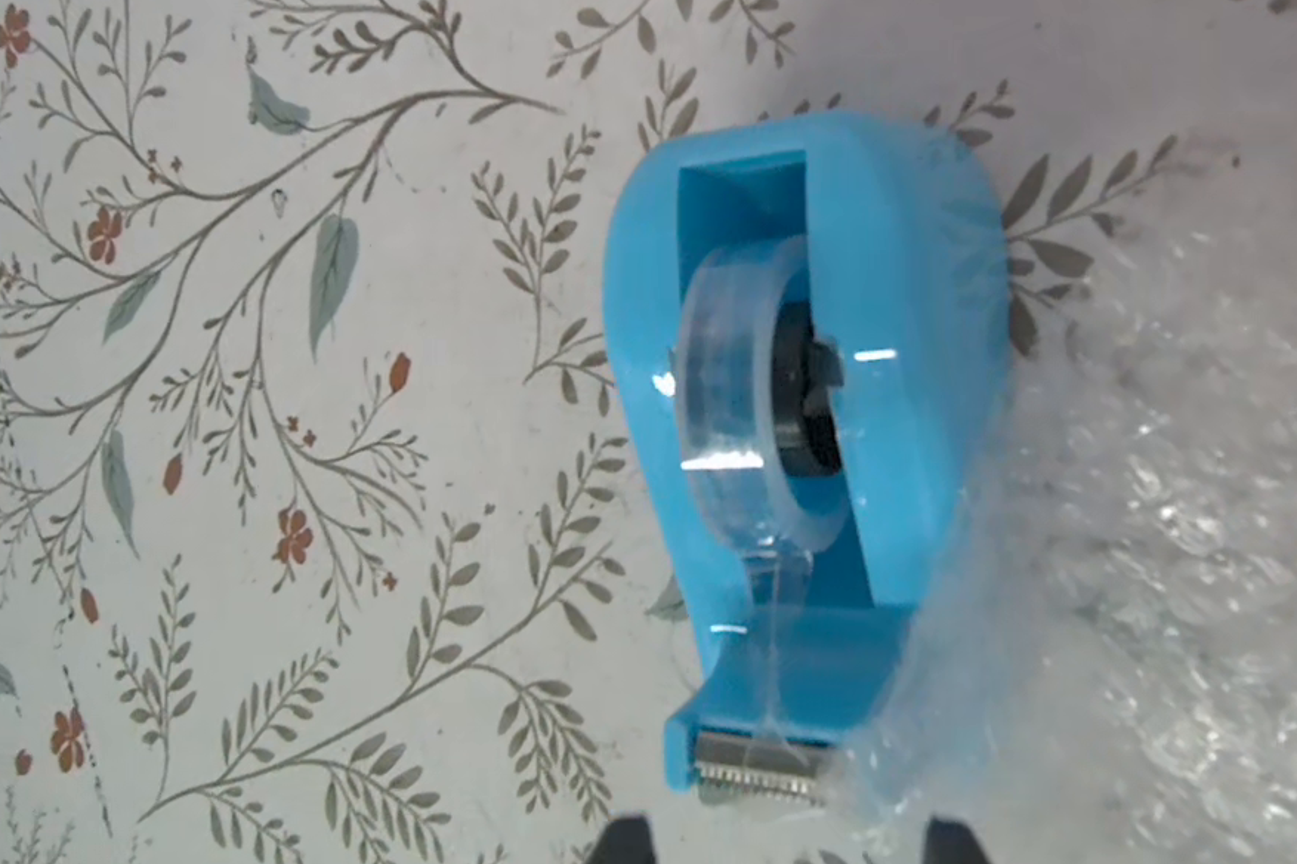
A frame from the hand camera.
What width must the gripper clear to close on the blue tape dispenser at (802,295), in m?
0.054
